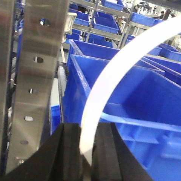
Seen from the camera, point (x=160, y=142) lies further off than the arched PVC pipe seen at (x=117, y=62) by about 18.2cm.
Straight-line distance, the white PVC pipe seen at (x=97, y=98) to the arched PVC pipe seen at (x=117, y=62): 2.3cm.
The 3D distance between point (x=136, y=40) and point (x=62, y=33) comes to 13.5cm.
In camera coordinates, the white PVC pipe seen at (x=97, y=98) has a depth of 10.3cm.
